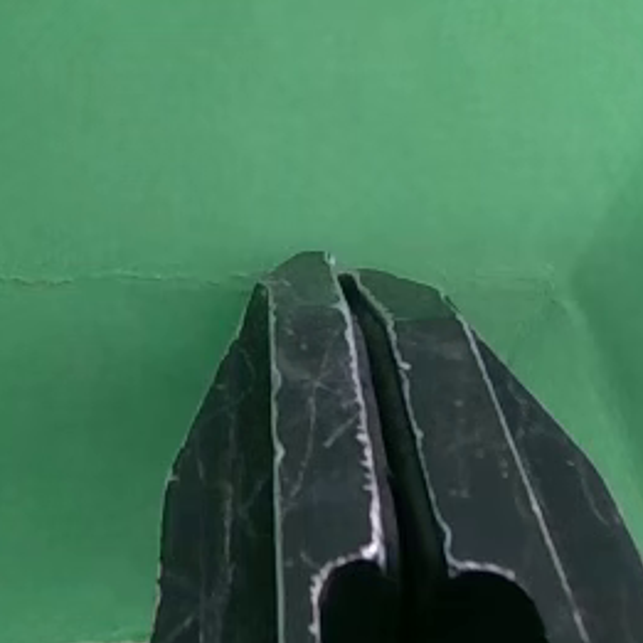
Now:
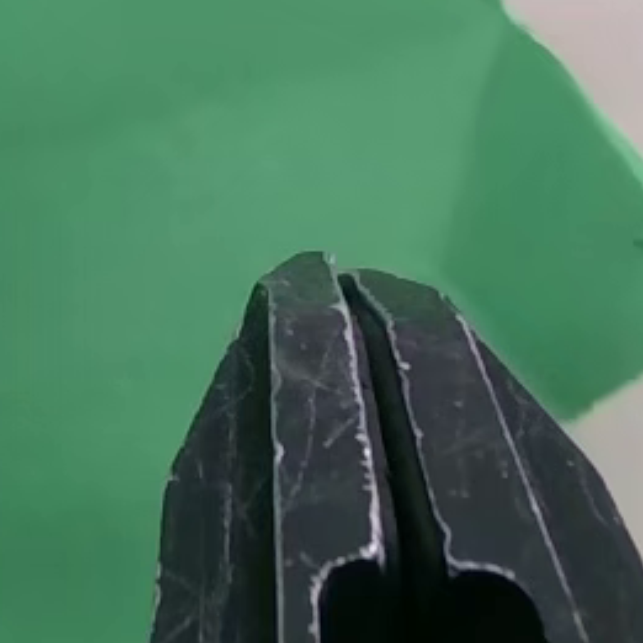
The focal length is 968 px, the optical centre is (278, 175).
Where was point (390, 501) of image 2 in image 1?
on the gripper
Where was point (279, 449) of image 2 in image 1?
on the gripper
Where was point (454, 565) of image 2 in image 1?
on the gripper
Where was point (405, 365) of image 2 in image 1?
on the gripper
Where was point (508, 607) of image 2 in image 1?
on the gripper
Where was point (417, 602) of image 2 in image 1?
on the gripper
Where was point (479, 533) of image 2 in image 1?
on the gripper
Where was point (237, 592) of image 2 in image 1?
on the gripper
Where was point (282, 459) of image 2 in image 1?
on the gripper
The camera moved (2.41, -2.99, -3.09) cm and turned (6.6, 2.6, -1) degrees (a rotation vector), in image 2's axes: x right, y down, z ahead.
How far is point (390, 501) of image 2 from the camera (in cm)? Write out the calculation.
In image 1: it moves with the camera, so can't triangulate
Estimated depth ≈ 6.2 cm
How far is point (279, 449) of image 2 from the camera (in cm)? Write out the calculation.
In image 1: it moves with the camera, so can't triangulate
Estimated depth ≈ 6.4 cm
